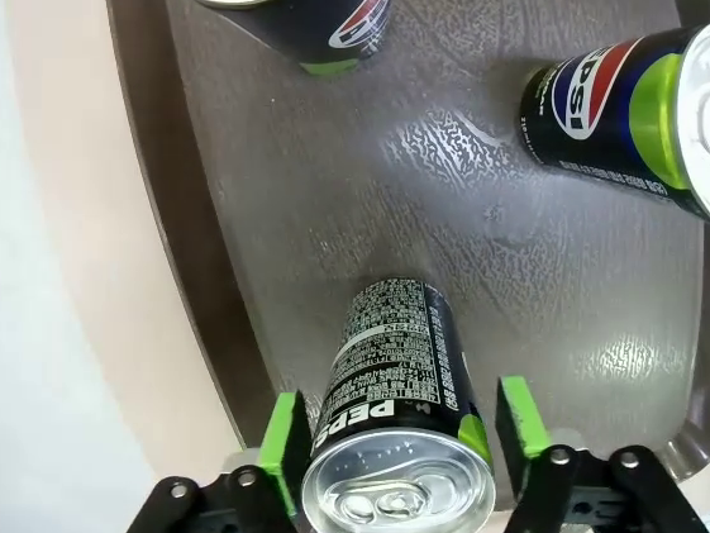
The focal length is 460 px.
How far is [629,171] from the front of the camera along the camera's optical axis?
106 mm

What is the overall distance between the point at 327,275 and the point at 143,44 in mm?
138

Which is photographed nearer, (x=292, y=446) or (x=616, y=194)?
(x=292, y=446)

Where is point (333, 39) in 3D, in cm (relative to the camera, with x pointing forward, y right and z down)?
(11.9, -0.6, -6.4)

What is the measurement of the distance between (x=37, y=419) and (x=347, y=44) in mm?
326

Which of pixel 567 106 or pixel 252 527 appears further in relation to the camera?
pixel 567 106

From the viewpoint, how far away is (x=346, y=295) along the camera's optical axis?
22.0 cm

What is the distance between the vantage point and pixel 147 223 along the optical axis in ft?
0.70

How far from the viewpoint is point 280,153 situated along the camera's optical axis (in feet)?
0.66

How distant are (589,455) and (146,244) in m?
0.21

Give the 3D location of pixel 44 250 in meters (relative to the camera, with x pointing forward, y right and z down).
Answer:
(0.224, -0.180, -0.010)

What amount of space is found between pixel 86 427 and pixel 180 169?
0.20 meters

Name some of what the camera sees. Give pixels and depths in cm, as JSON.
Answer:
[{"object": "black Pepsi can", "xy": [398, 462], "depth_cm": 10.3}]

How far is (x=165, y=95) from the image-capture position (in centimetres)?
18.5

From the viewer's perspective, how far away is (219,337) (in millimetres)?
213

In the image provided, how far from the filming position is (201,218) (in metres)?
0.20

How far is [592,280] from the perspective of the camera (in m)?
0.21
